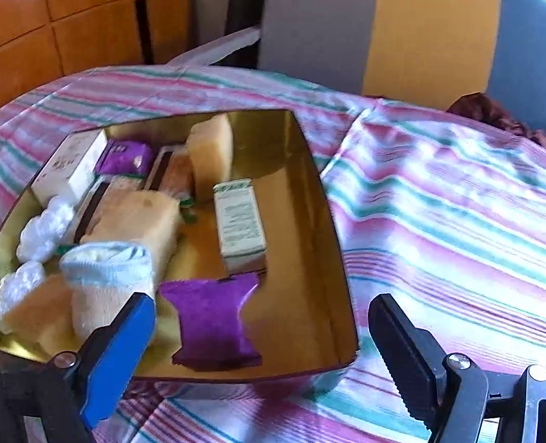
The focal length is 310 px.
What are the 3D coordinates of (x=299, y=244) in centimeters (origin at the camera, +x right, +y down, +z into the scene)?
(2.2, 1.9, 25.7)

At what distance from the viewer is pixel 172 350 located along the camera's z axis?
0.632 feet

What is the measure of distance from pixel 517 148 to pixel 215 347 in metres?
0.51

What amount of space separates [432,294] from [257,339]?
0.14m

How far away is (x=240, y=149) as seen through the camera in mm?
350

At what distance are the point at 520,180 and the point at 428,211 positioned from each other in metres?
0.21

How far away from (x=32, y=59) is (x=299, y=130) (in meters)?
0.93

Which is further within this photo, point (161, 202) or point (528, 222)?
point (528, 222)

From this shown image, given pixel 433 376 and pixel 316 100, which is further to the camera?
pixel 316 100

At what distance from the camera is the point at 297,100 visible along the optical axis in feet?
1.49

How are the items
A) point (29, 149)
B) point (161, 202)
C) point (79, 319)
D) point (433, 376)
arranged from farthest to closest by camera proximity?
point (29, 149) > point (161, 202) > point (79, 319) > point (433, 376)

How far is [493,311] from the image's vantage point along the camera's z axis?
210mm

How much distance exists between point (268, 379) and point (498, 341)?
196 mm

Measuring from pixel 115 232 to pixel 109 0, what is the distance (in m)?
1.10

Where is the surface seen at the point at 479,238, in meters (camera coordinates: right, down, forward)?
(0.211, 0.020, 0.267)

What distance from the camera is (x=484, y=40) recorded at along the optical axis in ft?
2.04

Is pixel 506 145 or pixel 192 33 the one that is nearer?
pixel 506 145

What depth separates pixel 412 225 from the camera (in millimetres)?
273

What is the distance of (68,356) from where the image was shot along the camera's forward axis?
6.6 centimetres

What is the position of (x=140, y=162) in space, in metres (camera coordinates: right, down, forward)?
(-0.141, -0.063, 0.306)

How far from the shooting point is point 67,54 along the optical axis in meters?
0.75

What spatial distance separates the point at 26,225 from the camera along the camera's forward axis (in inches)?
9.07

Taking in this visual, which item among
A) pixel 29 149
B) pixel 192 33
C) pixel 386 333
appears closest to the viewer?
pixel 386 333
